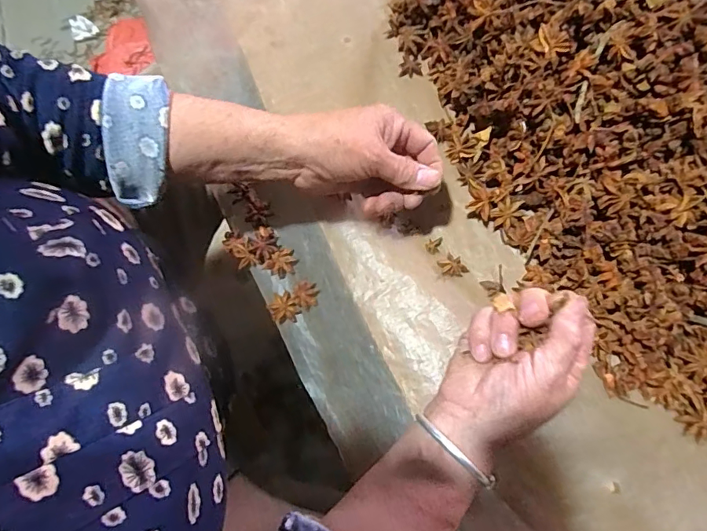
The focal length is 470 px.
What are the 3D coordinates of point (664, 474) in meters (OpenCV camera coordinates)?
(0.224, 0.151, 0.339)

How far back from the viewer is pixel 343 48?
1.600ft

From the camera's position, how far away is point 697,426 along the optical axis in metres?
0.347

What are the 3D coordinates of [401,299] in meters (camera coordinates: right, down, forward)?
(0.040, 0.029, 0.396)

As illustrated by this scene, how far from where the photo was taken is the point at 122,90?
318mm

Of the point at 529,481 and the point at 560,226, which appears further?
the point at 560,226

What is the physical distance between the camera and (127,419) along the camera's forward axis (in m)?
0.239

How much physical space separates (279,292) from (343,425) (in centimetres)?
13.3

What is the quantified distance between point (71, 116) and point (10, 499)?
0.228 metres

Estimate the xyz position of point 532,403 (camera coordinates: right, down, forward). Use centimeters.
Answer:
(10.7, 8.2, 28.0)

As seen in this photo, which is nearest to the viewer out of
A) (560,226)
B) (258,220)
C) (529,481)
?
(529,481)

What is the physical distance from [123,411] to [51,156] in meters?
0.191

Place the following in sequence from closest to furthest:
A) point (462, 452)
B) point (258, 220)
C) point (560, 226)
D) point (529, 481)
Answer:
point (462, 452) < point (529, 481) < point (560, 226) < point (258, 220)

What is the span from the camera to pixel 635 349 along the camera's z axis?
373mm

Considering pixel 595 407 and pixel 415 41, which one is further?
pixel 415 41

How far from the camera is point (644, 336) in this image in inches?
14.22

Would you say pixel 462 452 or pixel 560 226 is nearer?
pixel 462 452

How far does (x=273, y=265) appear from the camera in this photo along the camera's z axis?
428mm

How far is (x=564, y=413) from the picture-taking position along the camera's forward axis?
35.4cm

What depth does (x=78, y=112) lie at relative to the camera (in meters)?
0.308

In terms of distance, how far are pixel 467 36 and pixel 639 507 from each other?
0.407 metres

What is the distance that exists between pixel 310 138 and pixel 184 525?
9.60 inches

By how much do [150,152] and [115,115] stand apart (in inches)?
1.20
